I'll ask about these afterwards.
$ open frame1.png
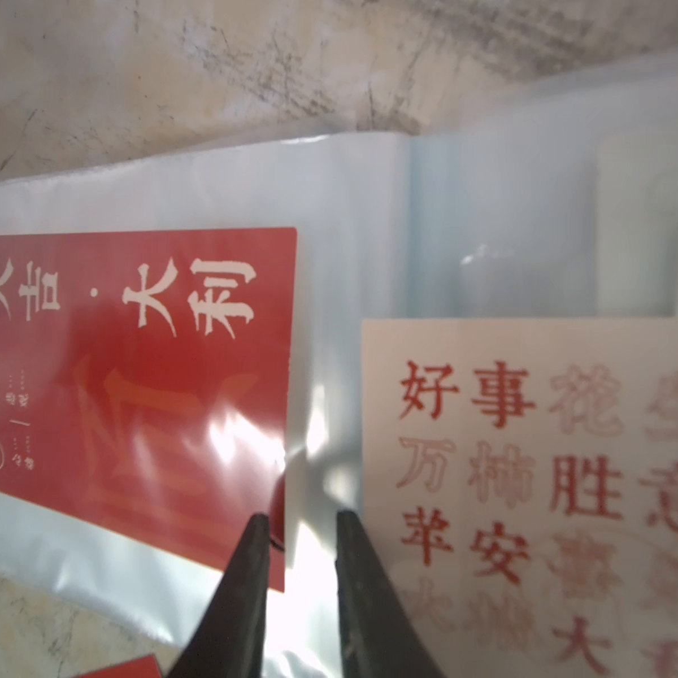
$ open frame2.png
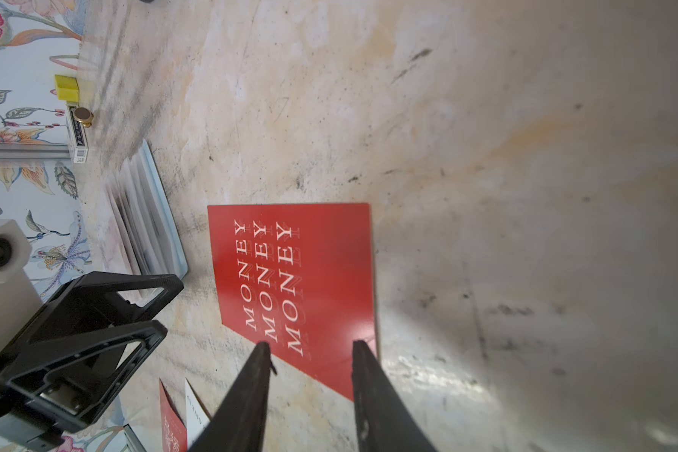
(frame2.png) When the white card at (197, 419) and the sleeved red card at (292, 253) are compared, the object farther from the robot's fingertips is the white card.
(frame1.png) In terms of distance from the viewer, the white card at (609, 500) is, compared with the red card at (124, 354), closer.
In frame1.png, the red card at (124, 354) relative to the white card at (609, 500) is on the left.
